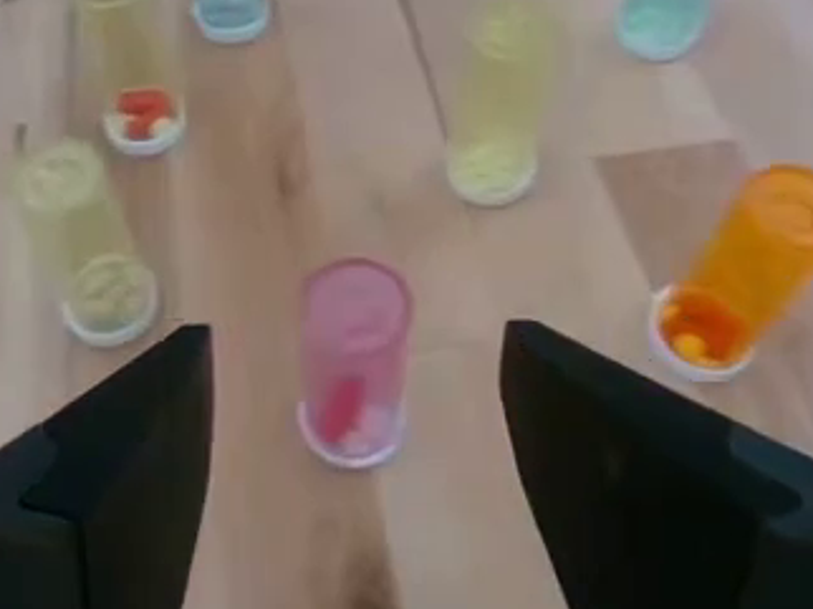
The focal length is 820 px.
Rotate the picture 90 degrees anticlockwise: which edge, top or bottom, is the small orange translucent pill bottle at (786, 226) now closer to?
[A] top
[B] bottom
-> A
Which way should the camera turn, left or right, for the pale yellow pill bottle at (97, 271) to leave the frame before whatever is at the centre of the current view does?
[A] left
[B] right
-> B
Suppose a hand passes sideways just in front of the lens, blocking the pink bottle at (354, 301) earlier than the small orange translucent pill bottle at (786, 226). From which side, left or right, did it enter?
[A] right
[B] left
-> B
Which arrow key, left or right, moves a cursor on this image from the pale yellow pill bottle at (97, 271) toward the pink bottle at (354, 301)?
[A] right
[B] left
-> A
